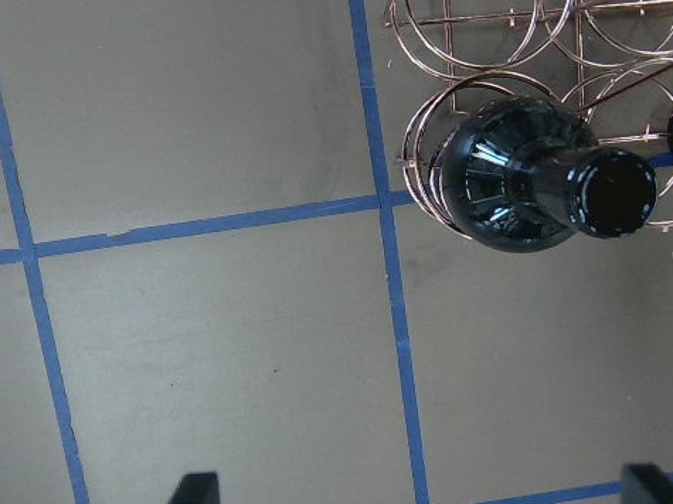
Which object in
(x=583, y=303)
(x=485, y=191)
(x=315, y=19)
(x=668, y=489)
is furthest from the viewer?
(x=583, y=303)

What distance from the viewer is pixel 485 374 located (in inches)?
18.41

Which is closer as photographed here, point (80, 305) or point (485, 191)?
point (485, 191)

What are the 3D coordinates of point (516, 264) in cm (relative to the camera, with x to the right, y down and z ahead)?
(12.6, 0.8, 45.3)

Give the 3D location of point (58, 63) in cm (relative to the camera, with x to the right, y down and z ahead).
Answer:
(-18.0, -12.3, 43.3)

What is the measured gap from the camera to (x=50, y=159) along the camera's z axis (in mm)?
445

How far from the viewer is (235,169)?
1.457 feet

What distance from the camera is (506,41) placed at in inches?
16.83

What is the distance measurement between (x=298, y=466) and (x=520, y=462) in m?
0.16

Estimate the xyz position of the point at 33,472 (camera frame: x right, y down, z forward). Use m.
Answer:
(-0.217, 0.158, 0.484)

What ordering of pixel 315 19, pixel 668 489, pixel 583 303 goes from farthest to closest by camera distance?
pixel 583 303 > pixel 315 19 > pixel 668 489

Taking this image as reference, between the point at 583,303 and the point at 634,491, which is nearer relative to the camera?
the point at 634,491

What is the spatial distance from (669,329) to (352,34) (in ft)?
1.00

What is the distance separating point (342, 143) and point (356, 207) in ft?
0.14

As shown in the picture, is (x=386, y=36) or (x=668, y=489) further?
(x=386, y=36)

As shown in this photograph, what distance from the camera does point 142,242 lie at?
17.86 inches

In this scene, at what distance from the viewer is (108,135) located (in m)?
0.44

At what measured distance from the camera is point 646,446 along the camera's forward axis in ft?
1.56

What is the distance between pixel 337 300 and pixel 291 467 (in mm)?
129

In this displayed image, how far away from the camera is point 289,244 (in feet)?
1.49

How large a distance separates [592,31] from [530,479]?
1.055 ft

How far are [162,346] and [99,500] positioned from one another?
0.414ft

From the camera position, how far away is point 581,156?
201 mm
